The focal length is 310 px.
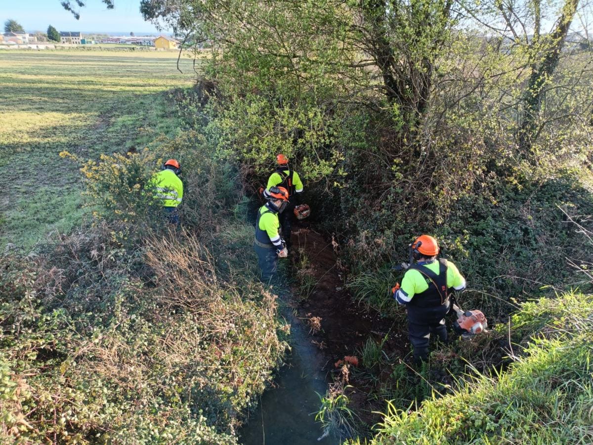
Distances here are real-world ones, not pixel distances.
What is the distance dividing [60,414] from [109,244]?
292cm

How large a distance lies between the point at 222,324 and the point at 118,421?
146 centimetres

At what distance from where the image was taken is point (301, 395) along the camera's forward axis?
4219 mm

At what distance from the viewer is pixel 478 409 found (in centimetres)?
262

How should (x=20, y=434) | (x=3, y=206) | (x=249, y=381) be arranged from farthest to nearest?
(x=3, y=206)
(x=249, y=381)
(x=20, y=434)

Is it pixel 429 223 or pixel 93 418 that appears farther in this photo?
pixel 429 223

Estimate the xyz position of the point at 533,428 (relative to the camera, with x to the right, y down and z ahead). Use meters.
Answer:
(1.72, 1.50, 2.28)

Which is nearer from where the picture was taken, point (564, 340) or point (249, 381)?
point (564, 340)

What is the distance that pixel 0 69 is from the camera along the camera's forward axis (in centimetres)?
3147

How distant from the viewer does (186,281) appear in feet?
14.5

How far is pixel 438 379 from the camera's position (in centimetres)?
381

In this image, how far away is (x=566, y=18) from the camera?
516 cm

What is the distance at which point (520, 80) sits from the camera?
16.3 feet

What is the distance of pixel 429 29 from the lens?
4.31 m

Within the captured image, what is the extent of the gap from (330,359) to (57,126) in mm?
17309

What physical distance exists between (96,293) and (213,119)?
588cm

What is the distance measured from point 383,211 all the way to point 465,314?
2388mm

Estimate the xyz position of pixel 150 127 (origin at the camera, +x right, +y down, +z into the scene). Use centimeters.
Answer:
(-664, -430, 1426)

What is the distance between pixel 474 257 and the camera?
5008 mm

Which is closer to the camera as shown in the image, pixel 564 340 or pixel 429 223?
pixel 564 340

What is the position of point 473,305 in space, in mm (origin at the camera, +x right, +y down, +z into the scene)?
(2658, 1249, 4703)

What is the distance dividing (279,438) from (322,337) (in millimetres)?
1624

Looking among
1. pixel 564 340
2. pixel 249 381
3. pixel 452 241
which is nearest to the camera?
pixel 564 340
